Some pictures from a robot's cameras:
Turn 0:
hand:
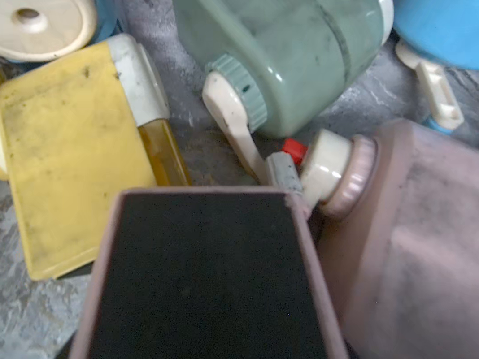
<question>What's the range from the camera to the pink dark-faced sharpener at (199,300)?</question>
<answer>70 mm.</answer>
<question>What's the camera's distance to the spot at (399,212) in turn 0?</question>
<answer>103 mm.</answer>
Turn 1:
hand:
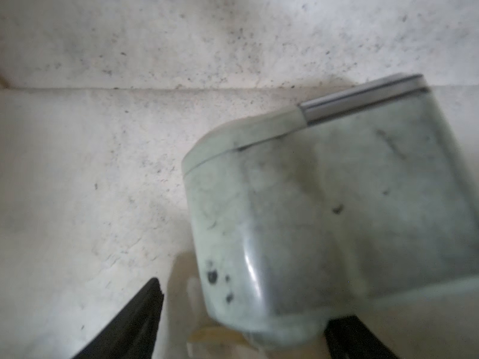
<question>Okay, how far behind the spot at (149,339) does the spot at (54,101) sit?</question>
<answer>45 mm.</answer>
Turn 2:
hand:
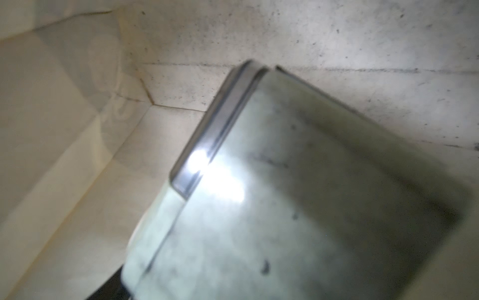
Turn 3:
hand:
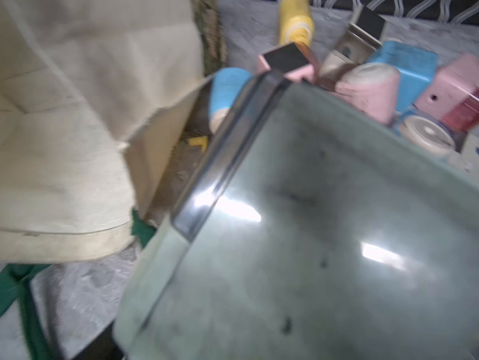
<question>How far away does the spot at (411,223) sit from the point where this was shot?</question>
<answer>50 mm.</answer>
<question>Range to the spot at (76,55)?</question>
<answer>120 mm.</answer>
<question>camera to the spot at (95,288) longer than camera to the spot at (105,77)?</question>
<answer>Yes.</answer>
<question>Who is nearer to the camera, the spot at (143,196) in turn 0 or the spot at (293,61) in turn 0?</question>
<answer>The spot at (143,196) in turn 0.</answer>
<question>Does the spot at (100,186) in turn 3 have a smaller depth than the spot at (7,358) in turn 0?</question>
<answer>No.</answer>
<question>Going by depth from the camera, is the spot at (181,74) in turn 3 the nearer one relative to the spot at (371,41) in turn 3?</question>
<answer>Yes.</answer>
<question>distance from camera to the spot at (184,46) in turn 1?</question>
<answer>106 mm.</answer>
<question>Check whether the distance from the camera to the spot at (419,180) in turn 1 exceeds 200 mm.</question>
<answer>No.</answer>
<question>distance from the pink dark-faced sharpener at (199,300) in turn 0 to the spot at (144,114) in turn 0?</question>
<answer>67 mm.</answer>
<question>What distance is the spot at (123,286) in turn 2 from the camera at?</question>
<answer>66 mm.</answer>
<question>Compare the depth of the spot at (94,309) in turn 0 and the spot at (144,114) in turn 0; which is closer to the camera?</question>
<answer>The spot at (94,309) in turn 0.</answer>
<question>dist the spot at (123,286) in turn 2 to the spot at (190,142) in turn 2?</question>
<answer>60 mm.</answer>
